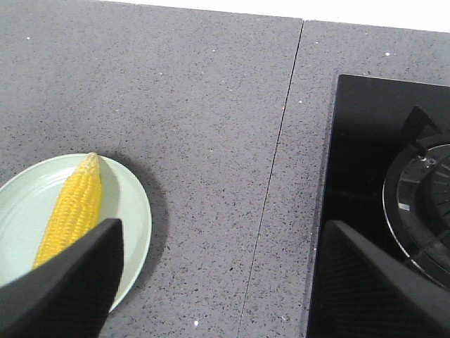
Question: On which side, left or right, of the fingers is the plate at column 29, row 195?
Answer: left

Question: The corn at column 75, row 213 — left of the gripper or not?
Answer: yes

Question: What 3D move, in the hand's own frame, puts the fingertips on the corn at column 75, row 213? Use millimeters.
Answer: left by 146, then down by 105, then forward by 203

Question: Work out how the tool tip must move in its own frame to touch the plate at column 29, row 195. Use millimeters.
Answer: left by 222, then down by 115, then forward by 260

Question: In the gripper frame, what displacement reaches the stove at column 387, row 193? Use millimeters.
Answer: right by 172, then down by 97, then forward by 226

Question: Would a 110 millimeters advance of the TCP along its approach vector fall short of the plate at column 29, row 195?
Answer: yes

